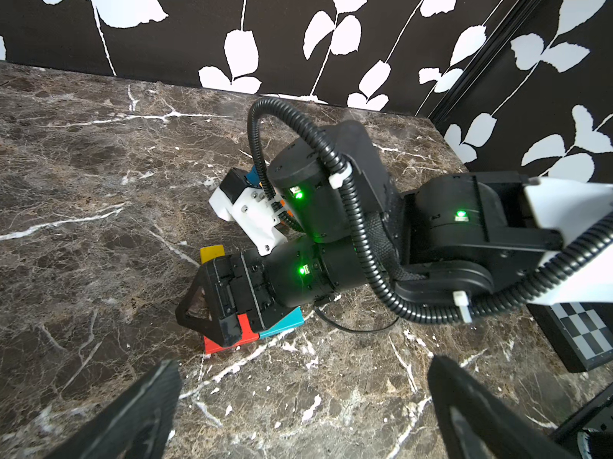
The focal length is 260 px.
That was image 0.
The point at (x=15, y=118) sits 0.353 meters from the camera.
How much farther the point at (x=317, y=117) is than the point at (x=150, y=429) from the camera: 0.553 meters.
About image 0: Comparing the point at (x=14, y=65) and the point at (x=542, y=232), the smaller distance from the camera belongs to the point at (x=542, y=232).
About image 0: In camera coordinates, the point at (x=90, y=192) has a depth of 0.337 meters.
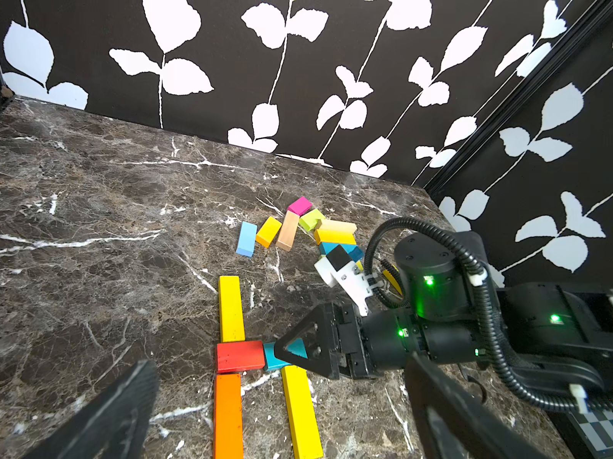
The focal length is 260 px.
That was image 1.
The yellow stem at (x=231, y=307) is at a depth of 0.352 meters.
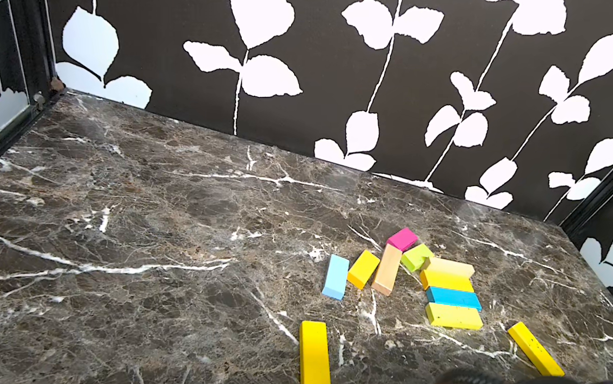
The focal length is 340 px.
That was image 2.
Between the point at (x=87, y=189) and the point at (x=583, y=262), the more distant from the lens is the point at (x=583, y=262).
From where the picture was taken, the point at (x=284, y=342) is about 0.391 meters away.
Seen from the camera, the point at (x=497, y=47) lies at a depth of 0.626 meters.
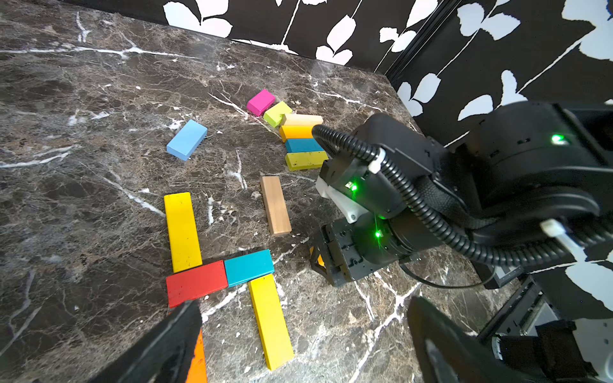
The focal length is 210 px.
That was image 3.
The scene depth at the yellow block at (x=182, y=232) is 0.257 meters.
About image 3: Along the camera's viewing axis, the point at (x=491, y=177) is 0.125 meters out.
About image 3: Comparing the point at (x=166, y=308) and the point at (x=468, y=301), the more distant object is the point at (x=468, y=301).
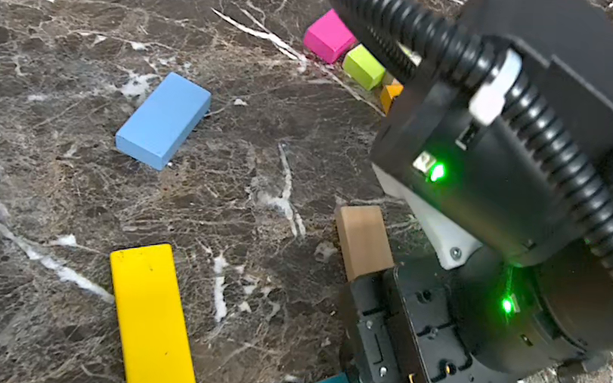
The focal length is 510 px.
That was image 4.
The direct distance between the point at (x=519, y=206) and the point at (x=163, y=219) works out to 0.241 meters.
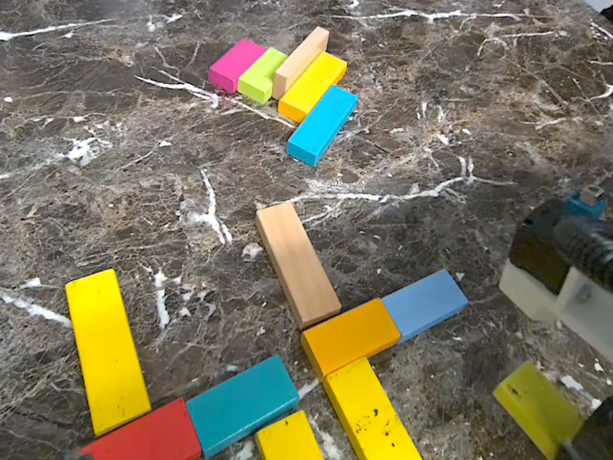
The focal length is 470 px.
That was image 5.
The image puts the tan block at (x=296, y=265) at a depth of 0.331 meters.
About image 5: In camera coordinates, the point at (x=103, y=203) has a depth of 0.350 meters.
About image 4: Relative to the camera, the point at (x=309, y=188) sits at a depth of 0.365 meters.
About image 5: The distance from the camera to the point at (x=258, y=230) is 0.358 meters.
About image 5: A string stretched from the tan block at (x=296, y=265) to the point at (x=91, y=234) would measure 0.146 meters.
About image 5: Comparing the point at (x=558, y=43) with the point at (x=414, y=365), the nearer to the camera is the point at (x=414, y=365).
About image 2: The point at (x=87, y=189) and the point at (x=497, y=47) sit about 0.696 meters from each other.
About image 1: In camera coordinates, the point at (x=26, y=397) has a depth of 0.217 meters.
